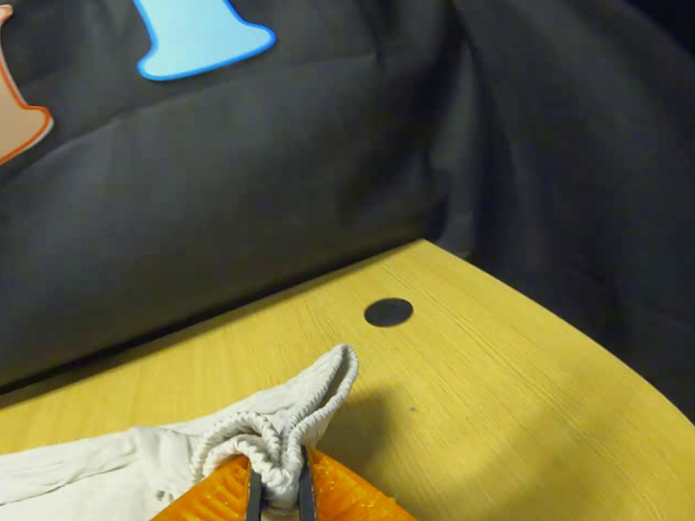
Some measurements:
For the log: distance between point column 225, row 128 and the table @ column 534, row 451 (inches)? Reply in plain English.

The table @ column 534, row 451 lies at a distance from point column 225, row 128 of about 17.6 inches.

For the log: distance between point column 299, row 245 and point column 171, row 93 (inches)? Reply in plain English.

Point column 171, row 93 lies at a distance from point column 299, row 245 of about 10.4 inches.

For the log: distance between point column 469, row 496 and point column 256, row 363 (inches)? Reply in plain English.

Point column 256, row 363 lies at a distance from point column 469, row 496 of about 10.3 inches.

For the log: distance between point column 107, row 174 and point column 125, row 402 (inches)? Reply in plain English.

Point column 125, row 402 lies at a distance from point column 107, row 174 of about 11.7 inches.

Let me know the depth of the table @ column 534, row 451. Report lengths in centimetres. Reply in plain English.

Along the camera's viewing axis, the table @ column 534, row 451 is 19.2 centimetres out.

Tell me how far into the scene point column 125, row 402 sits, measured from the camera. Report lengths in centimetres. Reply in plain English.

Looking through the camera, point column 125, row 402 is about 30.9 centimetres away.

